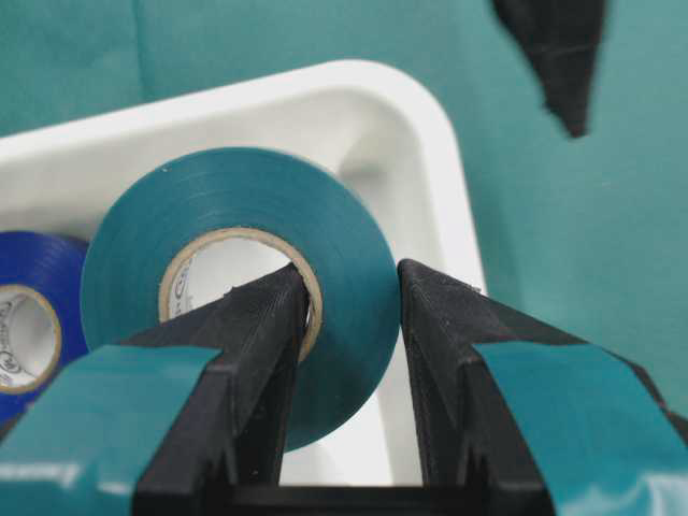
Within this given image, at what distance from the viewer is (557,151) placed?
0.693 ft

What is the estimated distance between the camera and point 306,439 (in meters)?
0.139

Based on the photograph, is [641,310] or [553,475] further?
[641,310]

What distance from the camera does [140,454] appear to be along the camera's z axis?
0.066 m

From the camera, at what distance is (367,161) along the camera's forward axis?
0.703 ft

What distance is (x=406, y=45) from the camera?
217 millimetres

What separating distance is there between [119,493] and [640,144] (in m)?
0.192

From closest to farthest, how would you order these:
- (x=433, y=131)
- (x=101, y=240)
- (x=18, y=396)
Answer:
1. (x=101, y=240)
2. (x=433, y=131)
3. (x=18, y=396)

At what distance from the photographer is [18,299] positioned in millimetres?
216

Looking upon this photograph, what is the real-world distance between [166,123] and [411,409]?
0.114 metres

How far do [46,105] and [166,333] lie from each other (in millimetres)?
174

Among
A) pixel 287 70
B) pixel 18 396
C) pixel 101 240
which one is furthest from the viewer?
pixel 287 70

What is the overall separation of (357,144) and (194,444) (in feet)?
0.493

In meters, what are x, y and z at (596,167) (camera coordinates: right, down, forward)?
(0.081, -0.027, 0.209)

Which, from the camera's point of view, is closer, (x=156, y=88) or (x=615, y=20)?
(x=615, y=20)

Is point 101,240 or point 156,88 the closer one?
point 101,240

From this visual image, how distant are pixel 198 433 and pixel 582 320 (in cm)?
16.6

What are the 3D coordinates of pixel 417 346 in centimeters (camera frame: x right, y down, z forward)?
(1.5, 1.6, 12.2)

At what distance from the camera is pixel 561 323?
0.691 feet

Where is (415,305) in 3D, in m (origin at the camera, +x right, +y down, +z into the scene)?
(0.014, 0.009, 0.118)

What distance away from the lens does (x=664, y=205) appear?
0.206 metres

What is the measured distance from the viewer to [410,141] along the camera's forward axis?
187 mm

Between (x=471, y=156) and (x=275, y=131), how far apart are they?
0.063 m
